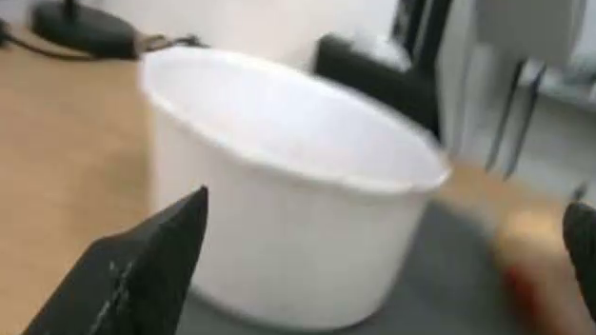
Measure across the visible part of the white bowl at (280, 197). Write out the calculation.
True size ≈ 17.5 cm
Edges: (151, 150), (409, 244)
Apparent size = sqrt((409 - 151)^2 + (244 - 150)^2) = 275 px
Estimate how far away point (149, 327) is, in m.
0.10
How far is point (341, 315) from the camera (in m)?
0.31
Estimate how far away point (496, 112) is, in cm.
301.4
